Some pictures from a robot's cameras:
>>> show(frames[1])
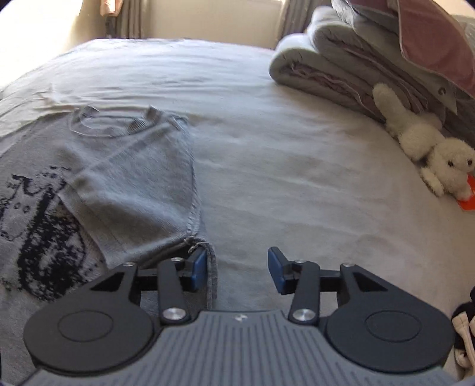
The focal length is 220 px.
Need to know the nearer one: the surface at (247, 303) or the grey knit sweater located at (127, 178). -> the surface at (247, 303)
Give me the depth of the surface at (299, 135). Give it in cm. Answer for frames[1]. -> roughly 34.8 centimetres
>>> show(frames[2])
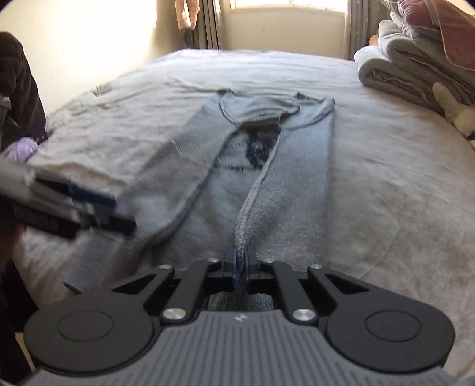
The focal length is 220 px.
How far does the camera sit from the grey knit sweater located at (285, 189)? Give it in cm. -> roughly 23.5 centimetres
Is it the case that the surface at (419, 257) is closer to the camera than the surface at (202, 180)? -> yes
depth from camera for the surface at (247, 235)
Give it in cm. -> roughly 17.2 centimetres
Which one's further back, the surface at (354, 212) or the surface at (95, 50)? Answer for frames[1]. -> the surface at (95, 50)
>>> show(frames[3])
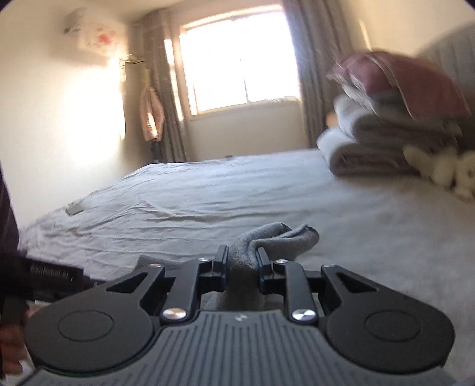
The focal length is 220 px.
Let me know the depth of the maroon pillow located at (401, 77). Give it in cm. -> roughly 45.5 centimetres
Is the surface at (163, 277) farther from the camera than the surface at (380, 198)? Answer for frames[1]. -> no
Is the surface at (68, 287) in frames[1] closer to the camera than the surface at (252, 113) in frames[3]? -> yes
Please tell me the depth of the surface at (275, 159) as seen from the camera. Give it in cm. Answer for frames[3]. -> roughly 132.2 centimetres
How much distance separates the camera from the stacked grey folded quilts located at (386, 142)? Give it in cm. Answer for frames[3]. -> roughly 64.6 centimetres
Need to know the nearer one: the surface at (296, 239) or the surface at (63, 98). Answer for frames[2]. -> the surface at (296, 239)
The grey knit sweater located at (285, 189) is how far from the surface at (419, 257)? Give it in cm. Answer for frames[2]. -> roughly 16.7 centimetres
